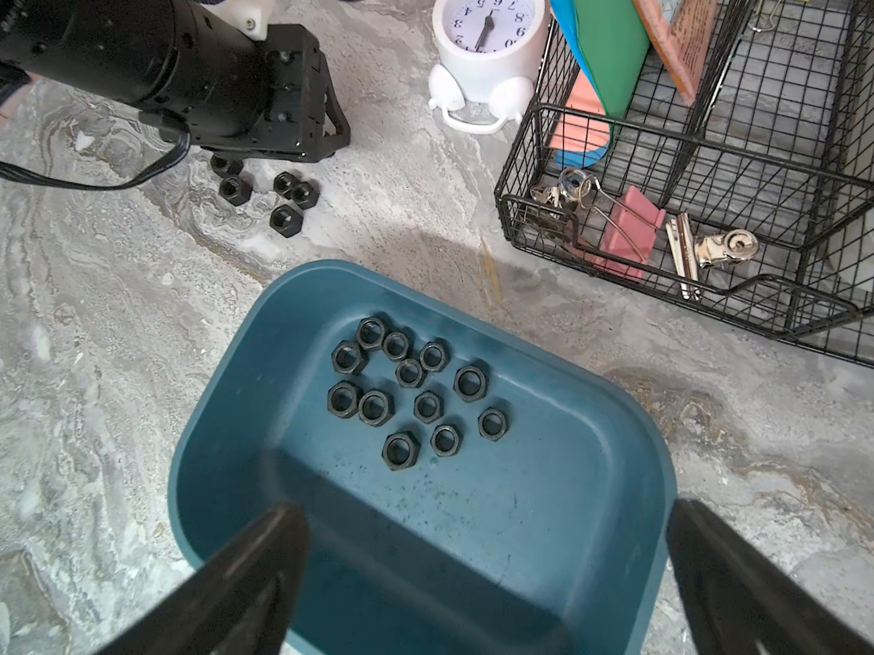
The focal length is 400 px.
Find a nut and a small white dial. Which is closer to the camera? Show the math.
Nut: pixel (401, 446), depth ≈ 25.9 cm
Small white dial: pixel (487, 22), depth ≈ 31.1 cm
Comparison: 25.9 < 31.1
Closer: nut
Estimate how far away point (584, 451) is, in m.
0.248
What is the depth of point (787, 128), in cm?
29.1
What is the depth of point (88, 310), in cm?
32.3
